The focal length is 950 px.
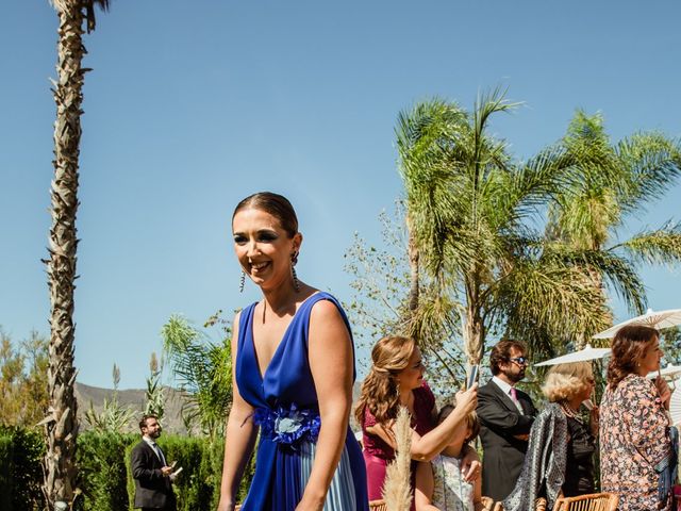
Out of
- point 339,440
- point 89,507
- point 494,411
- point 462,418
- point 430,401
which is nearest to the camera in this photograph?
point 339,440

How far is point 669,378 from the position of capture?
1298 cm

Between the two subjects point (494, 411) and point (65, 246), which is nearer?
point (494, 411)

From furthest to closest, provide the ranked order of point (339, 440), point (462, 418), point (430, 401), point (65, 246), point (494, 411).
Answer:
point (65, 246) → point (494, 411) → point (430, 401) → point (462, 418) → point (339, 440)

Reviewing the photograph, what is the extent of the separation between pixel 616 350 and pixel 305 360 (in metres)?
3.71

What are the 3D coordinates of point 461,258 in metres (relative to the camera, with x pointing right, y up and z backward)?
(2.10, -0.05, -16.48)

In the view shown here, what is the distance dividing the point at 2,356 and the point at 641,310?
32.3 meters

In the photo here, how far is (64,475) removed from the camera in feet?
37.8

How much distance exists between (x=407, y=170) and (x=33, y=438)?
7825 millimetres

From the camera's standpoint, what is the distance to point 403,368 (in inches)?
191

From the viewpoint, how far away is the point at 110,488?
16125 mm

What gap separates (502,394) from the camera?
7.18 m

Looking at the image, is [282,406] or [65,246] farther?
[65,246]

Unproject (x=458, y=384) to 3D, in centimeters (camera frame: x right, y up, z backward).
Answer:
(329, -361, -2652)

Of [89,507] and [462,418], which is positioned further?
[89,507]

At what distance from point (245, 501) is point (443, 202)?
1391 cm

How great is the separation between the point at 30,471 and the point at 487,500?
11610 millimetres

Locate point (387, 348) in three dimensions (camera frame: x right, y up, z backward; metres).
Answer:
(0.24, -0.48, -4.90)

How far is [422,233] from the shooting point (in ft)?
54.3

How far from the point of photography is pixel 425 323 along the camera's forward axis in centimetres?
1723

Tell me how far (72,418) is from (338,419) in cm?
960

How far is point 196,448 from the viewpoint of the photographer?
55.9 ft

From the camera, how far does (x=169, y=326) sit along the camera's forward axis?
74.7 ft
